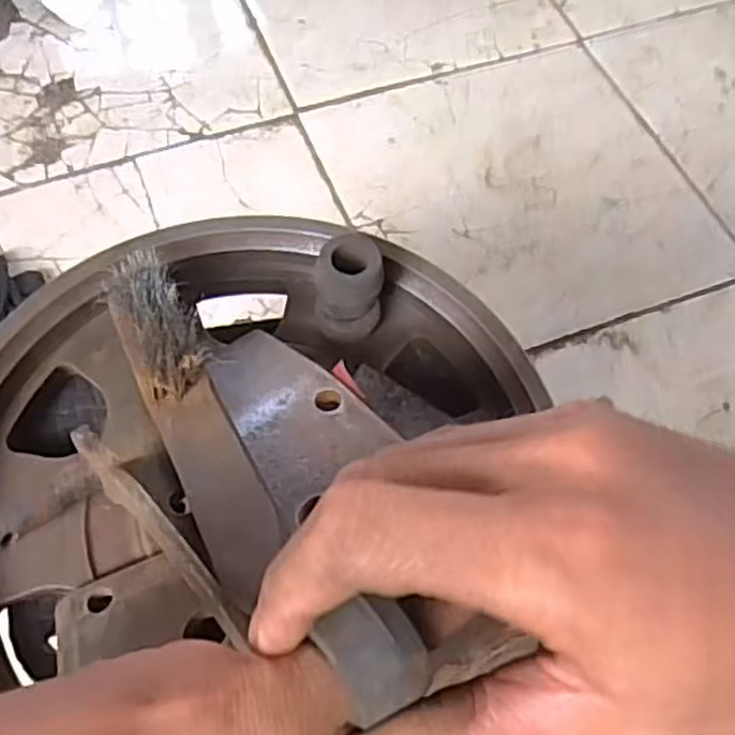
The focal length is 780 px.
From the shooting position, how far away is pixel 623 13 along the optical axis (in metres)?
1.045

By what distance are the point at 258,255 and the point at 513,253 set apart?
1.588 ft

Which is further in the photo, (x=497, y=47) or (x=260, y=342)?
(x=497, y=47)

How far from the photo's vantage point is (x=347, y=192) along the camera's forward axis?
0.894 metres

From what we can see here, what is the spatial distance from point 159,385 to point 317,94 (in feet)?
2.342

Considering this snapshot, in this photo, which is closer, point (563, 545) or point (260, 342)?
point (563, 545)

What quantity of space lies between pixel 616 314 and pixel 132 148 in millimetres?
583

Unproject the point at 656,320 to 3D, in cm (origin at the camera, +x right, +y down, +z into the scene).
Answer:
(30.5, -5.0, 83.5)

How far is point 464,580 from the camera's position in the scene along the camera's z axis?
0.459 ft

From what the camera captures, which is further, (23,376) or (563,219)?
(563,219)

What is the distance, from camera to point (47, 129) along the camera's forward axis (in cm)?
92.4

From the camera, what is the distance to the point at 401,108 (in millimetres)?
960

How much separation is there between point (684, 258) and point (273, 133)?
49.3cm

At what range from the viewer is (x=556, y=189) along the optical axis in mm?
909

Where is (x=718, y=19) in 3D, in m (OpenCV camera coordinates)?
(0.470, -0.466, 1.051)

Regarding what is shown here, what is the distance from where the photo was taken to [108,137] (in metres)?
0.920

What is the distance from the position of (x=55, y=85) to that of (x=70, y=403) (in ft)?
2.214

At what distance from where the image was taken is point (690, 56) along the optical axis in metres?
1.021

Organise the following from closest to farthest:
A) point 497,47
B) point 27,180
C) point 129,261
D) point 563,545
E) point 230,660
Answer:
point 563,545 < point 230,660 < point 129,261 < point 27,180 < point 497,47

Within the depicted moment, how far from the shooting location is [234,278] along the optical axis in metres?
0.445

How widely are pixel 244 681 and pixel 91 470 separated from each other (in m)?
0.233

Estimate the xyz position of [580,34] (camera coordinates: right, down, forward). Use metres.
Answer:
(0.280, -0.438, 1.029)

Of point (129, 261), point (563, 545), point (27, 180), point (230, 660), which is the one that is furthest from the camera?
point (27, 180)
